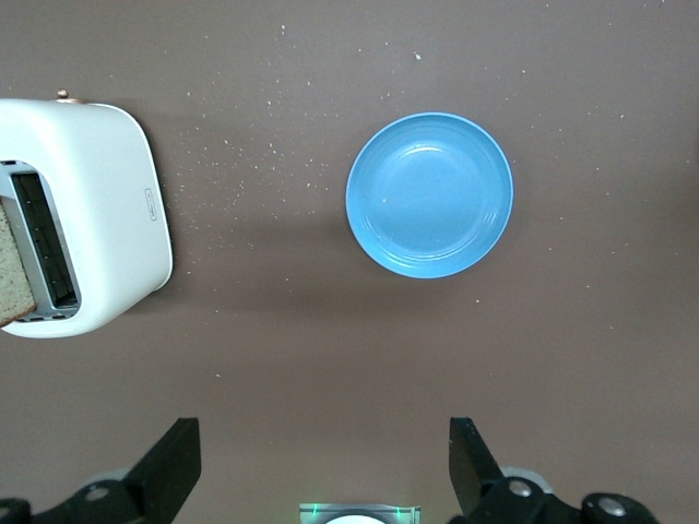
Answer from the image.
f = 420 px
the blue plate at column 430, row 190 distance from fingertips = 15.7 in.
finger alignment to the toaster = 9.2 in left, 4.2 in up.
forward distance from the fingertips along the gripper's axis to the toaster = 8.8 in.
the bread slice L/R of the fingertips = Left.
remaining stroke from the fingertips to the bread slice = 8.7 in.
